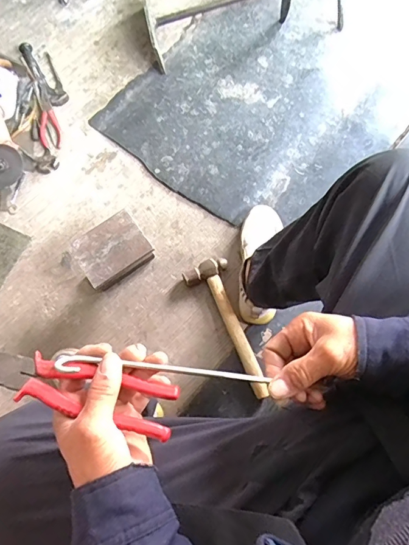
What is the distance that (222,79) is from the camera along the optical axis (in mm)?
979

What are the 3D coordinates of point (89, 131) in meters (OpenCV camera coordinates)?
(-0.269, -0.331, 0.971)

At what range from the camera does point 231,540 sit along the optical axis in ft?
1.103

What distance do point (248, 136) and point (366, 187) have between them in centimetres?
52.8

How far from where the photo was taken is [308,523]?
343 millimetres

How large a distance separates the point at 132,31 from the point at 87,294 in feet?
2.124

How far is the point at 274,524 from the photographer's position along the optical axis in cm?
32.7

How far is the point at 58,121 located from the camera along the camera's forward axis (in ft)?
3.162

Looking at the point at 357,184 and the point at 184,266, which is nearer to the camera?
the point at 357,184

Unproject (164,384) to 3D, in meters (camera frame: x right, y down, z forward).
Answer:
(-0.036, 0.101, 0.373)

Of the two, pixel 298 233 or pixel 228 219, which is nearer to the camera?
pixel 298 233

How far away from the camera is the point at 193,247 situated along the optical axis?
940mm

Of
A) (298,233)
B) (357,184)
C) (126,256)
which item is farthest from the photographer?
(126,256)

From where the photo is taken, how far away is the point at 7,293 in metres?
0.897

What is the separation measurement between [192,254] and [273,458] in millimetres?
601

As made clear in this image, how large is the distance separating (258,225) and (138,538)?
0.677 metres

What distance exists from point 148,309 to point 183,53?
0.615m

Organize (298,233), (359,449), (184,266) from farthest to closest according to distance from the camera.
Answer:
(184,266)
(298,233)
(359,449)

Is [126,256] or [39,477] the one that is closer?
[39,477]

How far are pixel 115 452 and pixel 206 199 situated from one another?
2.310 feet

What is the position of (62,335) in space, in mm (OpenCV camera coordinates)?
(-304, 135, 885)

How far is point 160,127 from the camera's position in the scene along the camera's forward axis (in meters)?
0.968

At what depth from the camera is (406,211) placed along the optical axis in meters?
0.452
